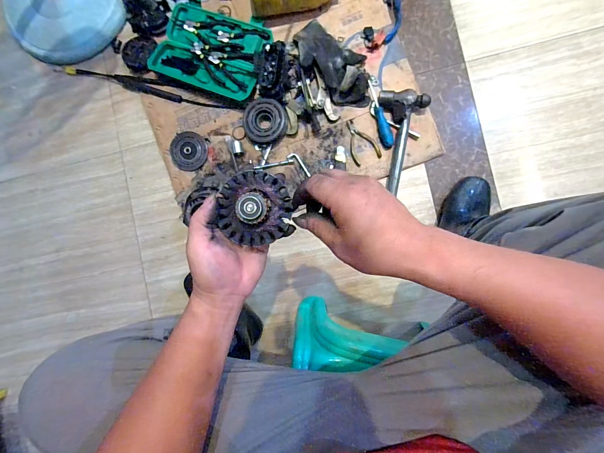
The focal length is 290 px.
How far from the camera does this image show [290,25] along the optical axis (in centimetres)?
75.3

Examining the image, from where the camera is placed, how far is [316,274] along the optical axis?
77.2cm

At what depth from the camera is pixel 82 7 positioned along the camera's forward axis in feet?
2.64

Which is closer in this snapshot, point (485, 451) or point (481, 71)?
point (485, 451)

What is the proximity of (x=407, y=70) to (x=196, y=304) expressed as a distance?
2.470 feet

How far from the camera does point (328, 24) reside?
2.452 ft

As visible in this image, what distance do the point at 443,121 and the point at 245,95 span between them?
0.51m

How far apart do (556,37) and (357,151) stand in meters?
0.54

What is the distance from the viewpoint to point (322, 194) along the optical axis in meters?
0.25

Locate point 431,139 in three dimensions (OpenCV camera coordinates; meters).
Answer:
(0.321, -0.216, 0.721)

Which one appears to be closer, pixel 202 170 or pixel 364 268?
pixel 364 268

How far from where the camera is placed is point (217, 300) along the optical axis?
29.9 cm

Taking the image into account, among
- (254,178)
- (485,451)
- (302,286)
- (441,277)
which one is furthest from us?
(302,286)

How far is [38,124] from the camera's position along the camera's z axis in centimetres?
85.2

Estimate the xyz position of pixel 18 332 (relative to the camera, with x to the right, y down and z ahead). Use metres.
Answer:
(-0.846, 0.315, 0.859)

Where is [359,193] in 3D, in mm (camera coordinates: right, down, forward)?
(46, -27, 237)

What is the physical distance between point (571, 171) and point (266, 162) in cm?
75.6

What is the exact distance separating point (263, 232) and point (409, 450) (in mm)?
300

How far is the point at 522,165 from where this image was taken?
714mm

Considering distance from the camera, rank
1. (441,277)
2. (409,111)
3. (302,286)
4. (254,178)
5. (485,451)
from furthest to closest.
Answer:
(302,286) > (409,111) > (485,451) > (254,178) > (441,277)

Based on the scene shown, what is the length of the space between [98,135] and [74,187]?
171 mm

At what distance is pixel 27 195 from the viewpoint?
0.86 m
